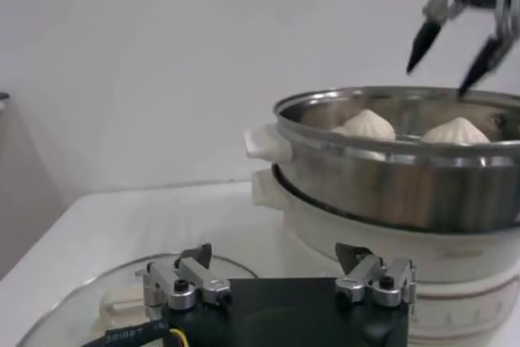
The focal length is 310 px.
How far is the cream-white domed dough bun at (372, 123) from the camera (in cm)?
41.6
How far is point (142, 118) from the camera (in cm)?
62.8
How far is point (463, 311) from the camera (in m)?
0.276
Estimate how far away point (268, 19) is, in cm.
57.5
